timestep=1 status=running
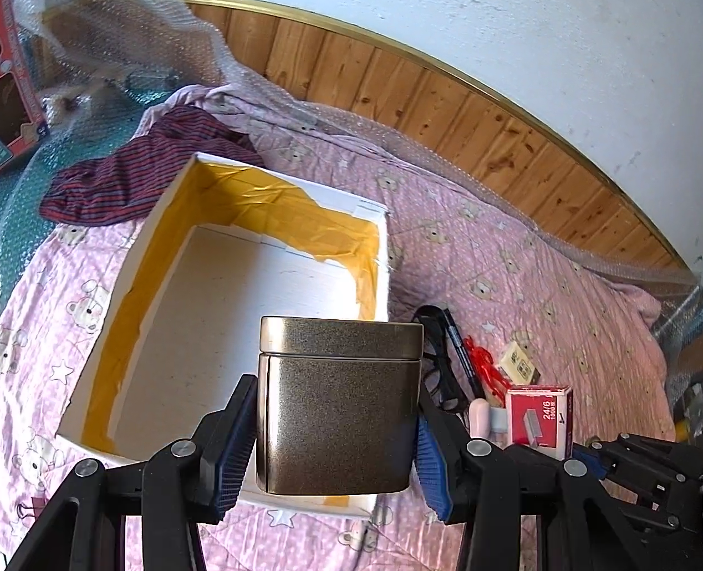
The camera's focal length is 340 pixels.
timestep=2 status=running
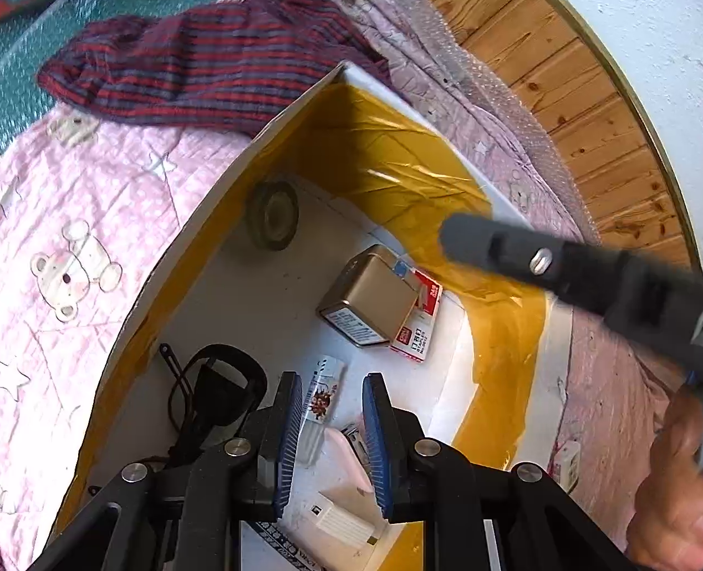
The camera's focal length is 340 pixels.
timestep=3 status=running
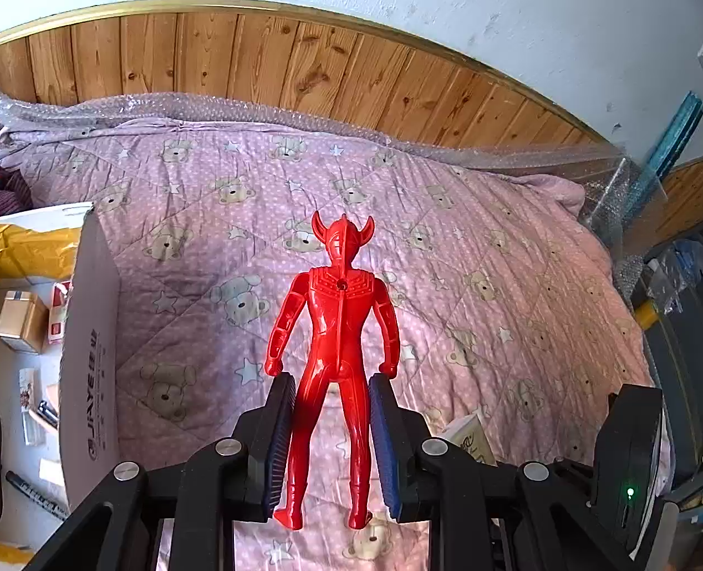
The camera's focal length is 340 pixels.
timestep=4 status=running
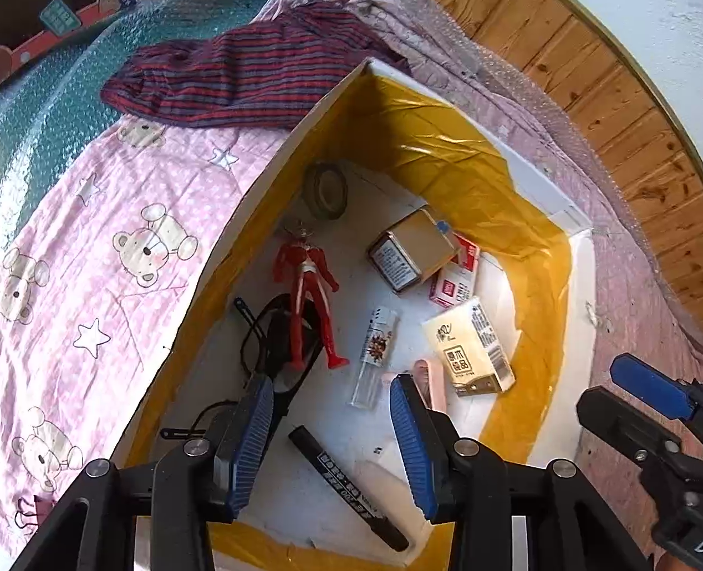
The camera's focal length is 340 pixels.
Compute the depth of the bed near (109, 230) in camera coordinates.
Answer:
21.8cm
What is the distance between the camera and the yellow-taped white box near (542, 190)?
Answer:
23.1cm
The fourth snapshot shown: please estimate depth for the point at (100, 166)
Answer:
22.7cm
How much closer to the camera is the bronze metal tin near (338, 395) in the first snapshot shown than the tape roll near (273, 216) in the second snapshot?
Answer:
13.1cm
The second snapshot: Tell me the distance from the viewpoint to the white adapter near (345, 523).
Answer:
18.6cm
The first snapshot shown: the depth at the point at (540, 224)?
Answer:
70.7cm
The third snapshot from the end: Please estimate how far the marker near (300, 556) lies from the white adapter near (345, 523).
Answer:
4.3cm
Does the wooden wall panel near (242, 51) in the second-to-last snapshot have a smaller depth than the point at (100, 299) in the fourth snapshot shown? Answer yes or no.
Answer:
no
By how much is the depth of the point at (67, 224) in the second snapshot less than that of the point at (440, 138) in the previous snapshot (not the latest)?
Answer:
45.8cm
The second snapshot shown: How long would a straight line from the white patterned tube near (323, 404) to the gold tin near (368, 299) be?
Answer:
7.8cm
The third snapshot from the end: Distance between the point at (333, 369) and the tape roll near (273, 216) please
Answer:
11.3cm
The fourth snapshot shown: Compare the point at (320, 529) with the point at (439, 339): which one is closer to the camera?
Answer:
the point at (320, 529)
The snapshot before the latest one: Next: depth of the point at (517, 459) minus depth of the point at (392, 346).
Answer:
22.6cm
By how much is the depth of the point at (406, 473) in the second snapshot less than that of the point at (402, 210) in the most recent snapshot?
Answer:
23.5cm
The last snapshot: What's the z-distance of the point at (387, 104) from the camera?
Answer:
22.3cm
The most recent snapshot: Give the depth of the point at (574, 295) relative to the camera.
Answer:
22.0cm
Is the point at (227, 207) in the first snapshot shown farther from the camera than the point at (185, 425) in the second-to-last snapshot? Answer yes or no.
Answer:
yes
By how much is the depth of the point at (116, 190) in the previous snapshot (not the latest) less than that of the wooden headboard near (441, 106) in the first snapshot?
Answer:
17.3cm
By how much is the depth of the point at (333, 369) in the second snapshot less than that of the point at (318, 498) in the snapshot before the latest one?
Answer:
4.2cm
